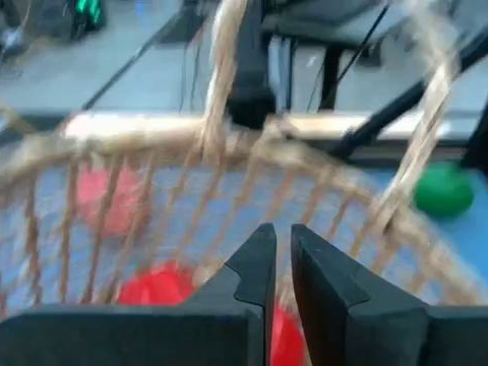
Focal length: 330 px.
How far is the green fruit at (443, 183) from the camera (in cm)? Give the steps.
Real span ≈ 7.0 cm
Edges: (443, 163), (443, 217)
Span in the image = 217 − 163 = 54 px
Distance = focal length × real span / span in the image = 330 × 7.0 / 54 = 42.8 cm
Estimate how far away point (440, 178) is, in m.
0.41
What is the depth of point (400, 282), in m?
0.21
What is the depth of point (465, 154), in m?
0.50
